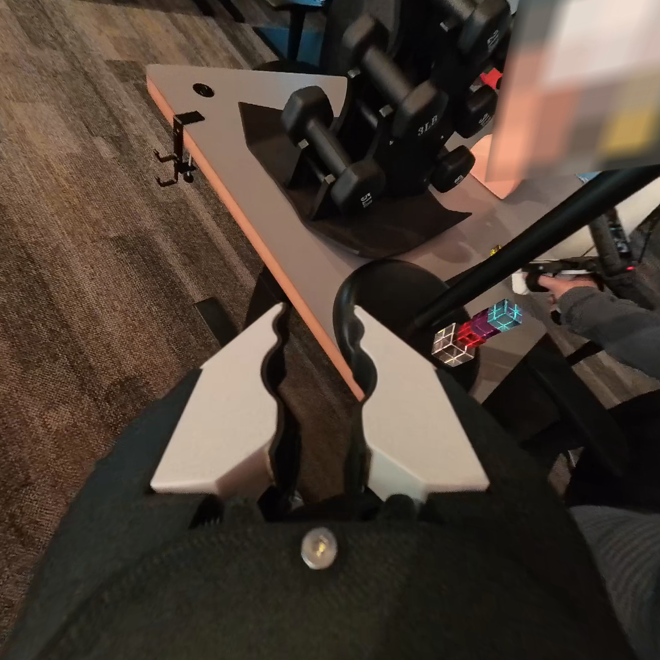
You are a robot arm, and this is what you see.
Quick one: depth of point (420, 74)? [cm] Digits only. 42.7
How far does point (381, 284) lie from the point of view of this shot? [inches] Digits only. 17.7
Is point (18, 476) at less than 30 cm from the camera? no
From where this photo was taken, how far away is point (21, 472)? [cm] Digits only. 72.5
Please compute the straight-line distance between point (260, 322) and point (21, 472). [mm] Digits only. 1017
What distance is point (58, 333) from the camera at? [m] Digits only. 0.890
